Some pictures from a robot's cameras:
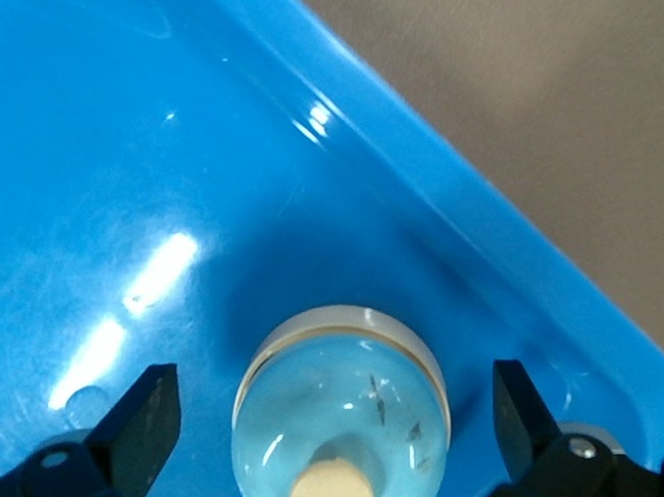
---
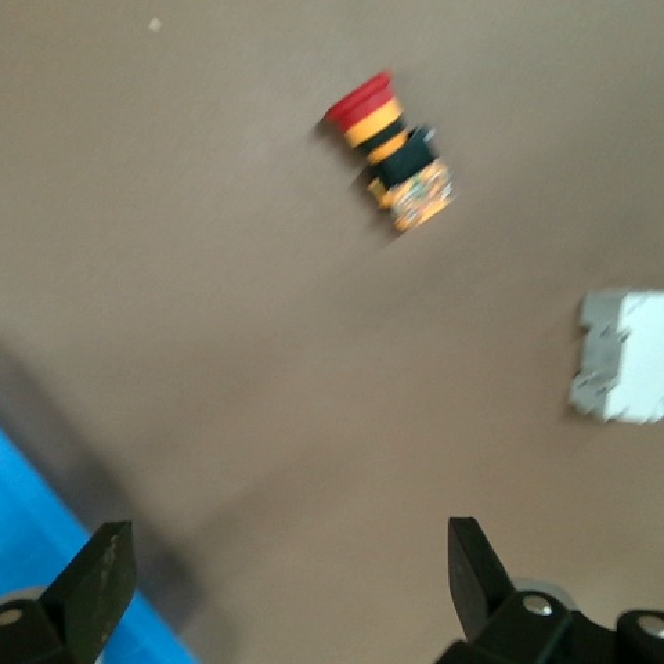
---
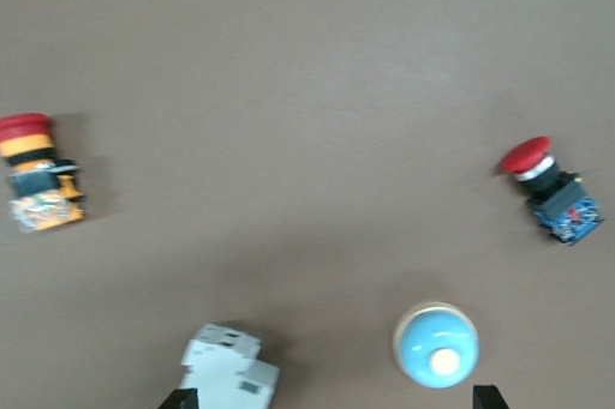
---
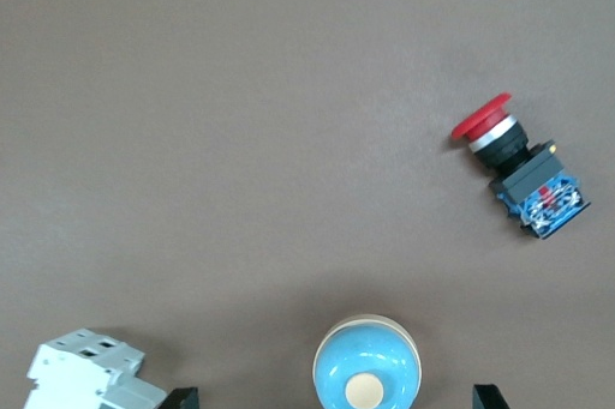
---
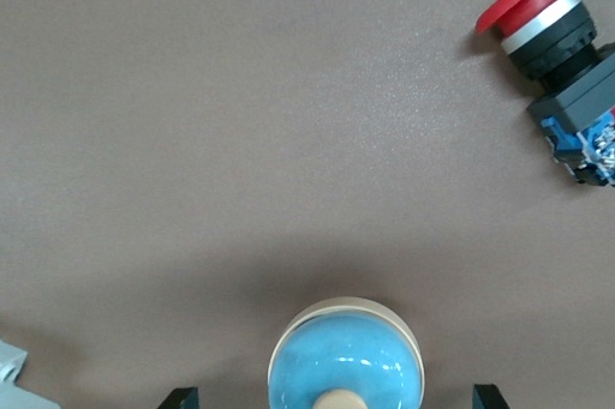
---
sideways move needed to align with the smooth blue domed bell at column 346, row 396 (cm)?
Right 0.4 centimetres.
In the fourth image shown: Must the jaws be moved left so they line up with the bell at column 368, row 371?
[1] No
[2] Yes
1
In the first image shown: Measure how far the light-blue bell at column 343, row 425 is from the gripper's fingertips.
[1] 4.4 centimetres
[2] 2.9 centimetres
2
